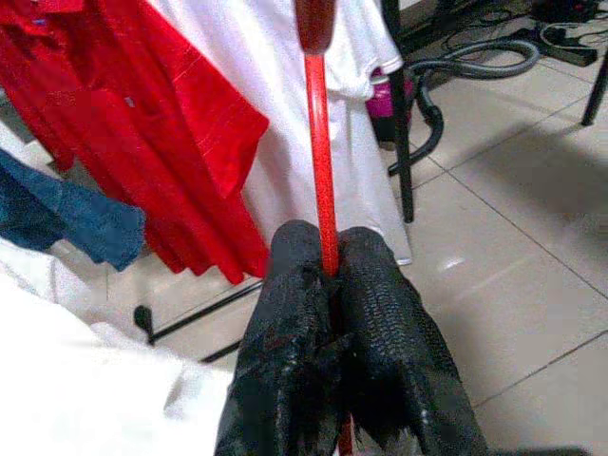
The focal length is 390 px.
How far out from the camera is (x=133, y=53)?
1.471 feet

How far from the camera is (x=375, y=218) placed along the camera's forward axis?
76.7cm

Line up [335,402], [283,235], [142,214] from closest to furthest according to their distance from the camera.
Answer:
[335,402]
[283,235]
[142,214]

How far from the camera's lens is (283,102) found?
574 millimetres

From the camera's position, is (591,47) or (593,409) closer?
(593,409)

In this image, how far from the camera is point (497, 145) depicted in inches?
41.95

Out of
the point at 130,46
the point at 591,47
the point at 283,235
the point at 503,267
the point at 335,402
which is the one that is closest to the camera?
the point at 335,402

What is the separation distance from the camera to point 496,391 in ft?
2.367

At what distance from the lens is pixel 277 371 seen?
53mm

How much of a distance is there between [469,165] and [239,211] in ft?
2.335

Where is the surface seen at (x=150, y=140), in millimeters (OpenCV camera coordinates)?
(-223, -117, 554)

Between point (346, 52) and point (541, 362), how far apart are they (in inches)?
26.18

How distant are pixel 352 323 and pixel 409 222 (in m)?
0.972

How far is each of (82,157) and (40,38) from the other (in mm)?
179

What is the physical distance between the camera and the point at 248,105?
1.647ft

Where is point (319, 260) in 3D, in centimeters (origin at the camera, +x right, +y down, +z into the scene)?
(0.3, 0.8, 7.7)

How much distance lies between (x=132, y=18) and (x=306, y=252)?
0.442 meters

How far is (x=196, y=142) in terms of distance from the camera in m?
0.484

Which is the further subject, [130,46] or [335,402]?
[130,46]

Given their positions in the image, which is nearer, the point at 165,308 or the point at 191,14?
the point at 191,14

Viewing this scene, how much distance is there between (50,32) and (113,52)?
0.240ft

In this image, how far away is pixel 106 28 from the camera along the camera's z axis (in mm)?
442

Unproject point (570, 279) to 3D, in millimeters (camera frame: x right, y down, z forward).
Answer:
(549, 120, 805)
